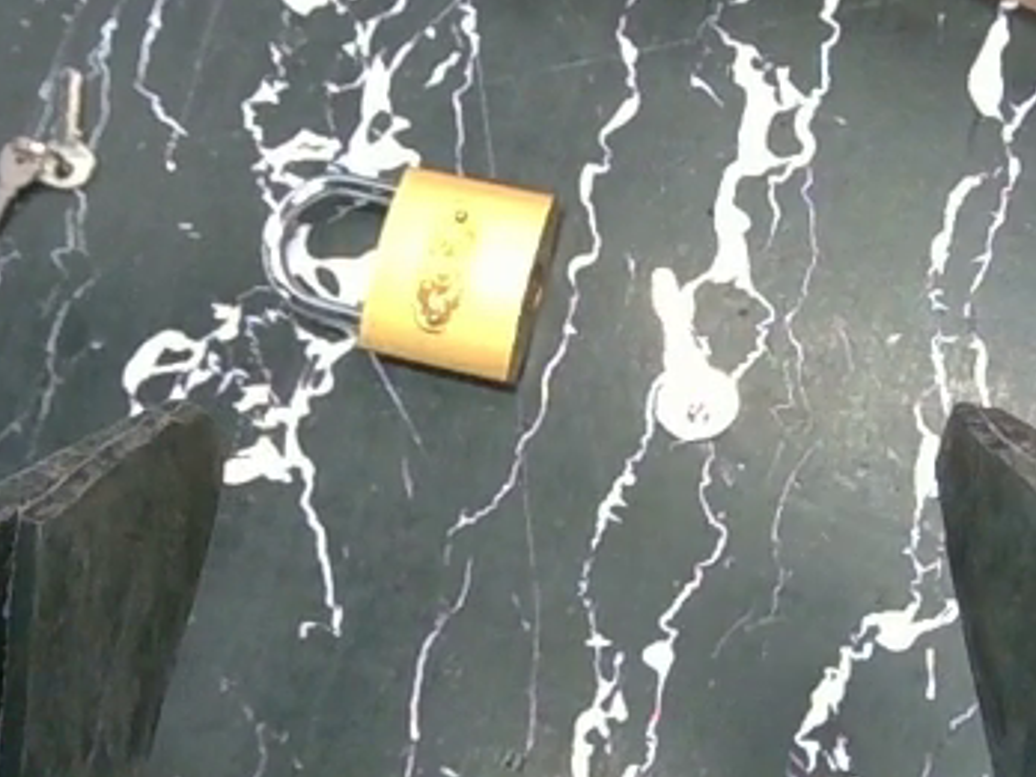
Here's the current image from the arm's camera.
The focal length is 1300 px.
[INFO] the key at 19,162 depth (from camera) (cm): 35.1
[INFO] the padlock at 465,245 measured width (cm): 4.6
